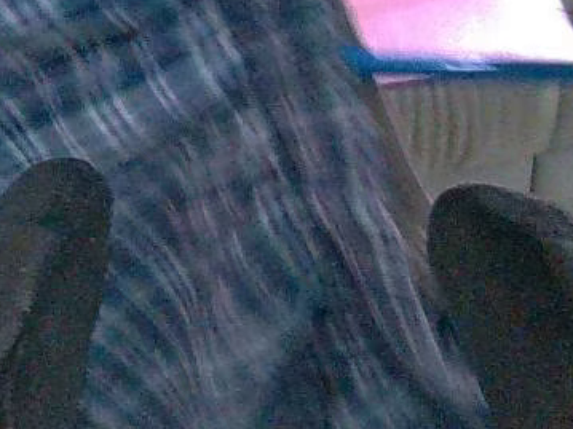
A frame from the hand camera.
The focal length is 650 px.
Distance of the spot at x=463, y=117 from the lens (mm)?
about 765 mm
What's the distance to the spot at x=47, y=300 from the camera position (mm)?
about 64 mm
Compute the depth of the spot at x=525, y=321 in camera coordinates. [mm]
about 76 mm
